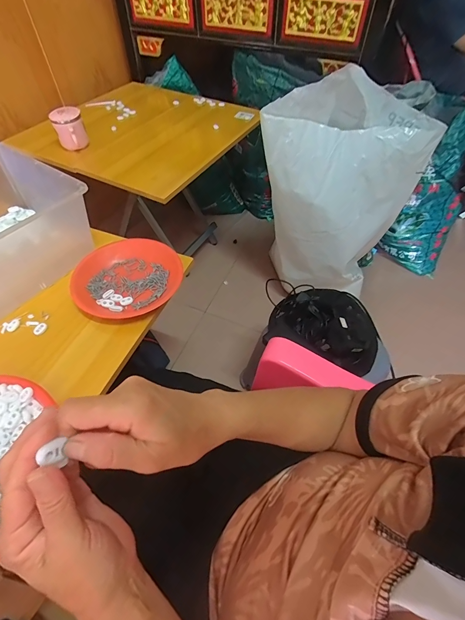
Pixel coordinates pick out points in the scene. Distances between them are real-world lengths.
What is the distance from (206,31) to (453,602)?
1373 millimetres

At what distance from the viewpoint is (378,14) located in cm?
82.8

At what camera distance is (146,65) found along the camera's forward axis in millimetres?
1161

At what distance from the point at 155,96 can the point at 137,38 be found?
182mm

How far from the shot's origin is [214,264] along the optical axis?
1.273 m

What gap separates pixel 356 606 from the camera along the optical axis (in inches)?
7.39

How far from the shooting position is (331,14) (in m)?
0.874

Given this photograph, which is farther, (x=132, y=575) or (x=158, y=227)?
(x=158, y=227)

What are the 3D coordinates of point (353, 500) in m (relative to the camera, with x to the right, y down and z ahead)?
(0.103, 0.162, 0.264)

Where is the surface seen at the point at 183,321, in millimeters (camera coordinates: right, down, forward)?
(-173, 41, 1103)

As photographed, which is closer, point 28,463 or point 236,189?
point 28,463

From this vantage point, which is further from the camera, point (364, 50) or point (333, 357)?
point (364, 50)

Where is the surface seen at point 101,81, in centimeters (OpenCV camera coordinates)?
(-48.2, -83.9, 113.8)

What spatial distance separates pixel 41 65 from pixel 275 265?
3.217ft

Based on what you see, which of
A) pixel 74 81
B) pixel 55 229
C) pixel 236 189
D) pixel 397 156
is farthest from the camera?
pixel 236 189

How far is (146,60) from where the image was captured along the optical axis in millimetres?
1146

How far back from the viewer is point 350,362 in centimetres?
69.3

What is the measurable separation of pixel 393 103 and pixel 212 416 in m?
0.866

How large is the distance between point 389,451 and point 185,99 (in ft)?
3.812

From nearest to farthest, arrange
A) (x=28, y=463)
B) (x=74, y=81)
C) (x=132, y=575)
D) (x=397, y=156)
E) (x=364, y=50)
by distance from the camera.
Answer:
(x=28, y=463) → (x=132, y=575) → (x=397, y=156) → (x=364, y=50) → (x=74, y=81)

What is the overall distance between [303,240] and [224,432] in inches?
30.92

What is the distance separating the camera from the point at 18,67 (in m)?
0.884

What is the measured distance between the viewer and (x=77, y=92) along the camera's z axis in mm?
1054
